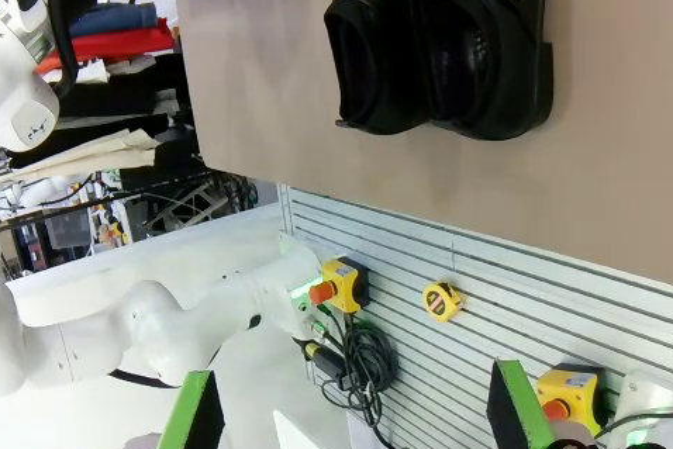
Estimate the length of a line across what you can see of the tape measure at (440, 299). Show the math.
True size ≈ 5.9 cm
Edge pixels: (427, 286), (454, 313)
Apparent size = √((454 - 427)² + (313 - 286)²) = 38 px
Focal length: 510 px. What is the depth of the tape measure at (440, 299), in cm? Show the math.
Distance = focal length · true size / apparent size = 510 · 5.9 / 38 = 79.2 cm
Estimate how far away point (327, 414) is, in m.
2.325
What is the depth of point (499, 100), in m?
0.342
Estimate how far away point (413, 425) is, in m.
0.960
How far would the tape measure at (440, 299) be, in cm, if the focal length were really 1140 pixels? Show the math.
Distance = focal length · true size / apparent size = 1140 · 5.9 / 38 = 177.0 cm
